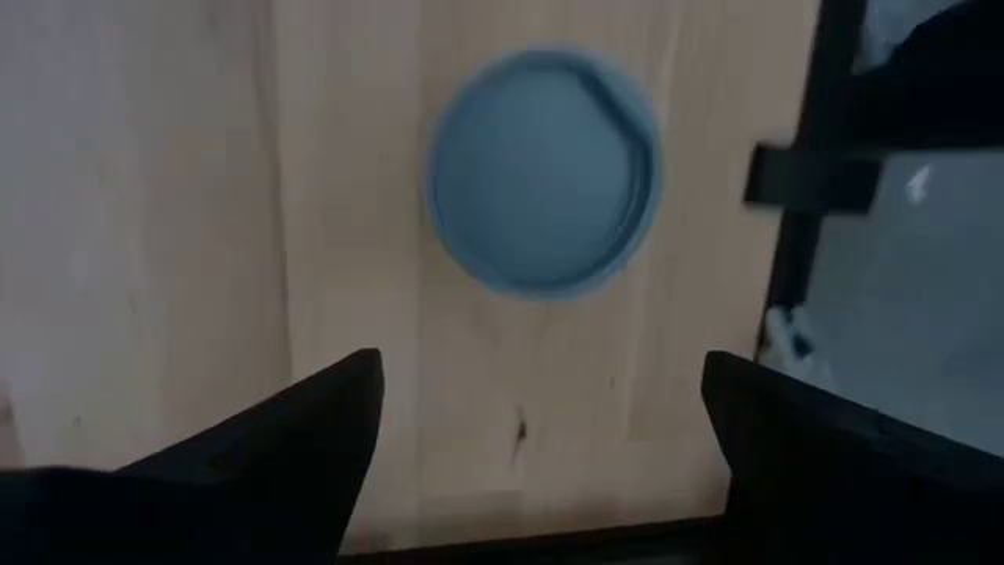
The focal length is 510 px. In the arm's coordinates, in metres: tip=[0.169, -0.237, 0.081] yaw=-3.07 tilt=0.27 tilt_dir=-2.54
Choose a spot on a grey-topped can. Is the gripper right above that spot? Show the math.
Grey-topped can: at (543, 173)
Going straight down, the gripper lands at: (481, 292)
Offset right in the picture ≈ 0.005 m
Offset up in the picture ≈ 0.043 m
Picture right, in the arm's axes = (cos(yaw), sin(yaw)) = (cos(-3.07), sin(-3.07)) = (-0.997, -0.072)
Picture up, in the arm's axes = (-sin(yaw), cos(yaw)) = (0.072, -0.997)
Move = offset right × picture right + offset up × picture up = 0.005 × (-0.997, -0.072) + 0.043 × (0.072, -0.997) = (-0.002, -0.043) m
New position = tip + move = (0.169, -0.237) + (-0.002, -0.043) = (0.167, -0.280) m
Length of the move = √((-0.002)² + (-0.043)²) = 0.043 m
Lined up (within 0.02 m)? 0.043 ≥ 0.02, so no
